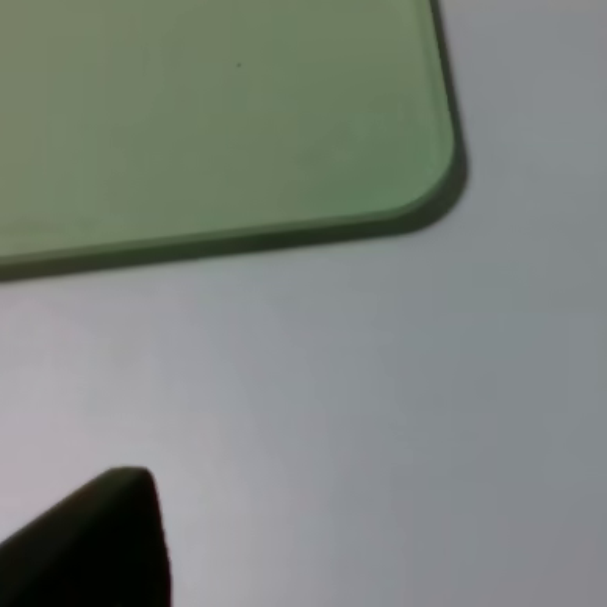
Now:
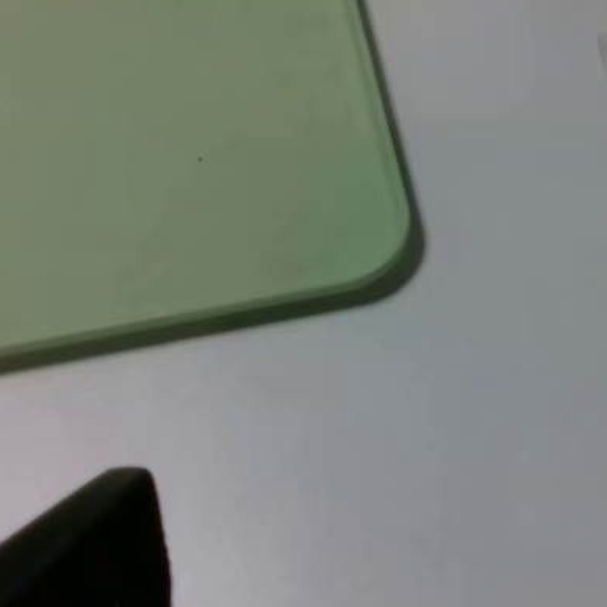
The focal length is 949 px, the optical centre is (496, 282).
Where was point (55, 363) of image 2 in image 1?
[86, 272]
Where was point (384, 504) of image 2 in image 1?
[409, 442]
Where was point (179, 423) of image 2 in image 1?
[208, 343]
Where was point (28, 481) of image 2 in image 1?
[55, 390]
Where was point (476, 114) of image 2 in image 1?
[531, 37]
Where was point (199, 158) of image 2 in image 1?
[239, 66]
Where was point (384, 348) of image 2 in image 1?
[419, 281]
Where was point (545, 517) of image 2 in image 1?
[571, 468]
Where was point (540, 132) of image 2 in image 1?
[597, 61]
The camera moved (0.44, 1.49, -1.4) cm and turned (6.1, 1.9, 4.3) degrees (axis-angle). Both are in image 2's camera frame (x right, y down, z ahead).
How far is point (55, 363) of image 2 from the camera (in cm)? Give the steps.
In image 1: (86, 272)
Lens distortion: small
Corrected for the turn = (86, 272) rotated by (-6.1, -1.9, -4.3) degrees = (50, 407)
Parallax in y = 407 - 363 = 44 px
Pixels from centre = 407 - 282 = 125 px
Depth = (focal length * move down - pixels from centre * move ahead) / parallax = (949 * 1.49 - 125 * (-1.4)) / 44 = (1414.01 - (-175)) / 44 = 1589.01 / 44 = 36.1 cm
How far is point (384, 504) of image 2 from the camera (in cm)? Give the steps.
In image 1: (409, 442)
Lens distortion: small
Corrected for the turn = (409, 442) rotated by (-6.1, -1.9, -4.3) degrees = (391, 556)
Parallax in y = 556 - 504 = 52 px
Pixels from centre = 556 - 282 = 274 px
Depth = (focal length * move down - pixels from centre * move ahead) / parallax = (949 * 1.49 - 274 * (-1.4)) / 52 = (1414.01 - (-383.6)) / 52 = 1797.61 / 52 = 34.6 cm
